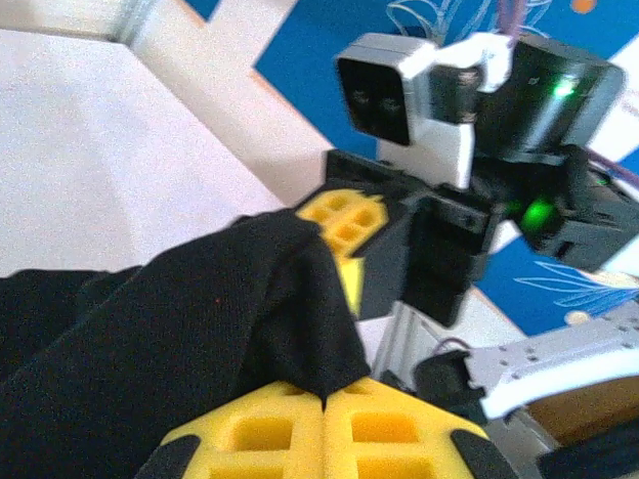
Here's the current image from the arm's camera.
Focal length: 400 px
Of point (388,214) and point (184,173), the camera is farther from point (184,173).
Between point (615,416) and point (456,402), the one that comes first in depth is point (456,402).
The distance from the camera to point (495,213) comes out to 181 mm.
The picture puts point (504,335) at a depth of 742 mm.
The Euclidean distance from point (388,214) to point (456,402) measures 325 mm.
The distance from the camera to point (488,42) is 172 mm.
